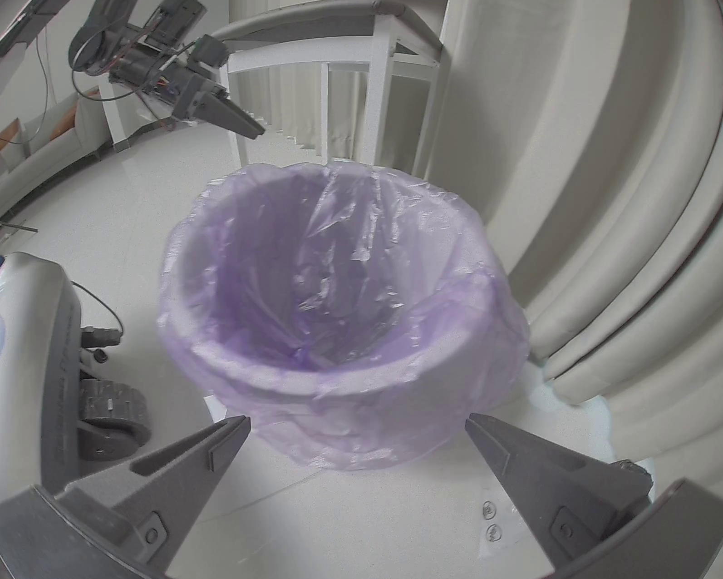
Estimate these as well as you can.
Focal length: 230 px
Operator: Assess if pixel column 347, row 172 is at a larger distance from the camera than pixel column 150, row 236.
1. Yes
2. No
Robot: 2
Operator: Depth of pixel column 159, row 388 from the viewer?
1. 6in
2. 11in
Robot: 2
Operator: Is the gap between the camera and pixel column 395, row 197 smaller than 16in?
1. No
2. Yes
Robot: 2
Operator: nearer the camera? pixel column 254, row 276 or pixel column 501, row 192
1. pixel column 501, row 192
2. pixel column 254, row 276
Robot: 2
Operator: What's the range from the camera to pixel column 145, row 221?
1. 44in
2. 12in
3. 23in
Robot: 3
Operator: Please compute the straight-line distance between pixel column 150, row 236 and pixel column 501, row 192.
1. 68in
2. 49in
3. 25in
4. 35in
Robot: 4
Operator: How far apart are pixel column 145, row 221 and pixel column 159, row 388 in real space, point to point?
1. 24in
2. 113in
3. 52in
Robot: 1
